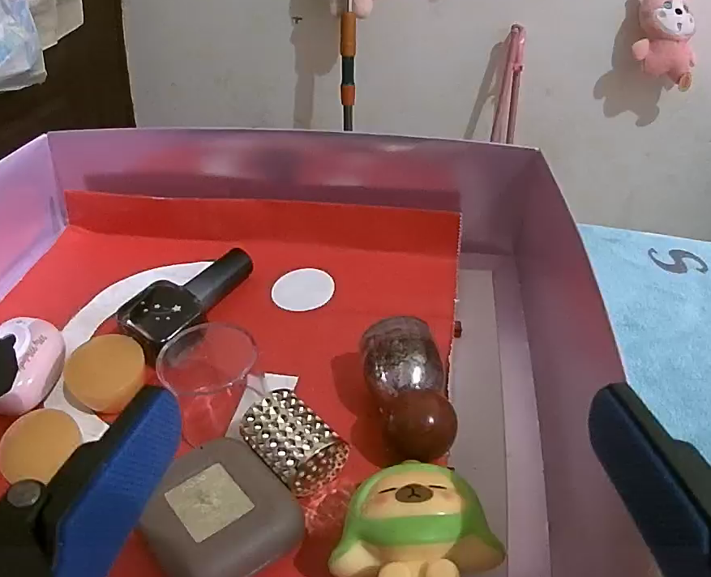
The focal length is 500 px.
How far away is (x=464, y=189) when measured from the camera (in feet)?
0.832

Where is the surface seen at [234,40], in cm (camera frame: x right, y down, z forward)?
(-32.3, -63.8, 115.1)

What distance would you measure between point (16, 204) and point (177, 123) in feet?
3.922

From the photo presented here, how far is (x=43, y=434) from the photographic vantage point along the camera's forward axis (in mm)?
154

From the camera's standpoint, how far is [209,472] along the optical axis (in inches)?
5.87

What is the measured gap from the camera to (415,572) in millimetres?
111

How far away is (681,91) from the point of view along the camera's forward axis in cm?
98.4

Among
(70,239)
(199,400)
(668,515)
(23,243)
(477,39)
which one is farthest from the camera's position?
(477,39)

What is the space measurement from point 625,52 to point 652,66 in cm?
10.5

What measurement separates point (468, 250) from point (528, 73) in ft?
3.244

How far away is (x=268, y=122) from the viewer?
1.282m

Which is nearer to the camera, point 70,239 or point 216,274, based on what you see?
point 216,274

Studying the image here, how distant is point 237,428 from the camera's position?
0.586 feet

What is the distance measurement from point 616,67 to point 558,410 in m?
1.154

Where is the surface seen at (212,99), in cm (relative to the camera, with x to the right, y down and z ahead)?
(-40.4, -51.7, 126.8)

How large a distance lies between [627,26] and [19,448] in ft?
4.209

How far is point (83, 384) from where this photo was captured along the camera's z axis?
18.0 centimetres

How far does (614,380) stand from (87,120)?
1.356 m

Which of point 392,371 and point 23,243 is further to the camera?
point 23,243

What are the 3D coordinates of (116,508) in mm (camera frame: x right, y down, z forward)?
(-45, 42, 80)

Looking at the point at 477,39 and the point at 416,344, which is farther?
the point at 477,39

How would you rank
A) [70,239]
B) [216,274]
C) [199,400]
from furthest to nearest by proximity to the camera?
[70,239] > [216,274] > [199,400]

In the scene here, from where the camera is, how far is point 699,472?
67 millimetres
